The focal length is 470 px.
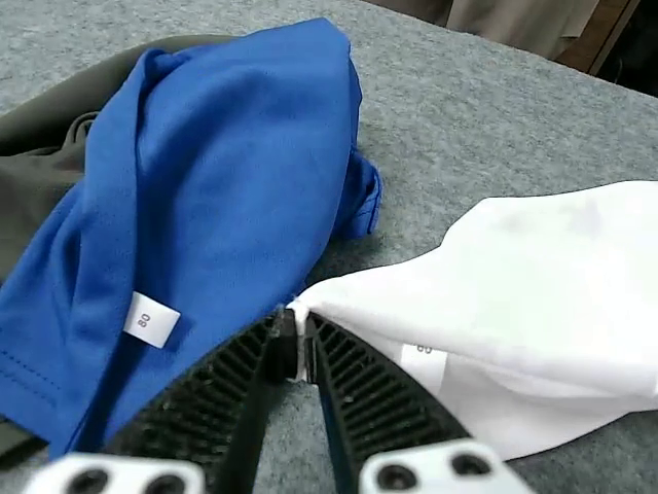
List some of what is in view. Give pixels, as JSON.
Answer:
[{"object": "white shirt", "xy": [535, 279]}]

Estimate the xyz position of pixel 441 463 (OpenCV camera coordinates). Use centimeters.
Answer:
(2.0, 3.5, 7.4)

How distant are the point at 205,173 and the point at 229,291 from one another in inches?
1.99

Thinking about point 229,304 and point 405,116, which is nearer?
point 229,304

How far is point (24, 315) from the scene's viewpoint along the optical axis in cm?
18.2

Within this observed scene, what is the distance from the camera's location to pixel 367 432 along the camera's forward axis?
85mm

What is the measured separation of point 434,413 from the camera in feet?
0.29

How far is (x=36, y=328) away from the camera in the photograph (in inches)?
7.10

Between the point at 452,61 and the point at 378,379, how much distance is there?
30.9 cm

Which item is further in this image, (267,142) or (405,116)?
(405,116)

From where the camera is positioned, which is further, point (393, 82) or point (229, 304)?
point (393, 82)

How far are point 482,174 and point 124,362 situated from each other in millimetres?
208

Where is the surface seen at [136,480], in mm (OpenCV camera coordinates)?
(-27, 36, 70)

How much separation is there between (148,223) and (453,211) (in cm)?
15.4

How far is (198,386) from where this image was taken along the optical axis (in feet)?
0.32

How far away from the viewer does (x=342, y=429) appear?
86mm

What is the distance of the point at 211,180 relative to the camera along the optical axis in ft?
0.62

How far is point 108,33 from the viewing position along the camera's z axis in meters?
0.37
